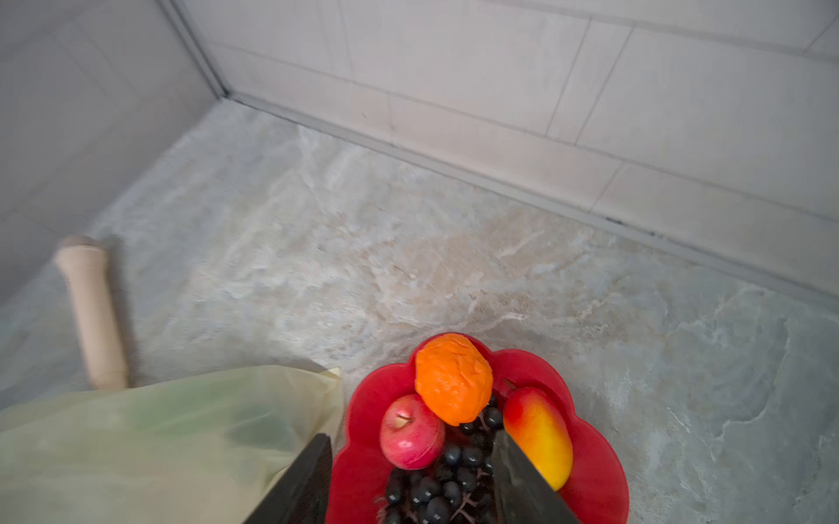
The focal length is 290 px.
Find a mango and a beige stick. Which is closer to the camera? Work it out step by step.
Mango: pixel (534, 424), depth ≈ 25.9 cm
Beige stick: pixel (80, 257), depth ≈ 40.5 cm
Depths: 25.9 < 40.5
Closer: mango
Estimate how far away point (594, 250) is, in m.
0.395
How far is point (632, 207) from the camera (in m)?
0.386
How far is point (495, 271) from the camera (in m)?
0.393
